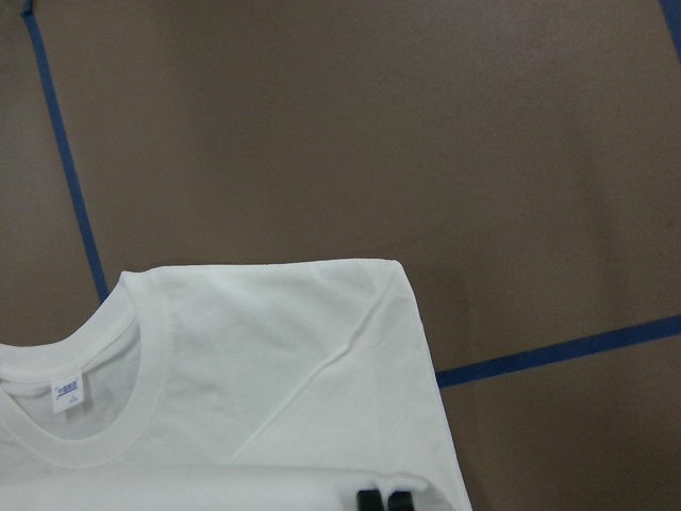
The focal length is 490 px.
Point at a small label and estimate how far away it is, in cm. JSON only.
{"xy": [67, 391], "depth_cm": 37.2}
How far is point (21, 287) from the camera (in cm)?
38.6
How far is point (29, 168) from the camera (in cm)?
38.3
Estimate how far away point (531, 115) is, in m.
0.281
